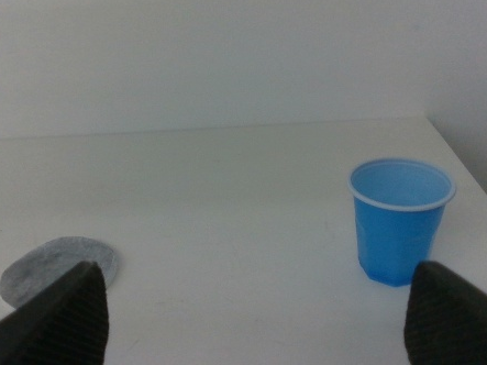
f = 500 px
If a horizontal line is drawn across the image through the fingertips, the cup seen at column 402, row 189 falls above it.
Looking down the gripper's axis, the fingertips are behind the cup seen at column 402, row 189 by 24.1 cm.
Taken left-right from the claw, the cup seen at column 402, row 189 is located 12.1 cm right.
